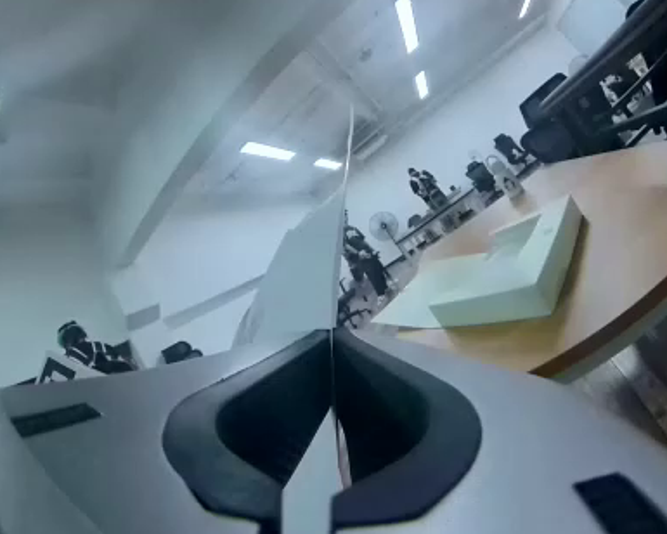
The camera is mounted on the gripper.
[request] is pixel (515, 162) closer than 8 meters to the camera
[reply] Yes.
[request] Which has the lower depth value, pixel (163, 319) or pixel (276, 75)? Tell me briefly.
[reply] Pretty sure it's pixel (276, 75).
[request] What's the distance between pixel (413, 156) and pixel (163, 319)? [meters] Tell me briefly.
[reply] About 5.34 meters.
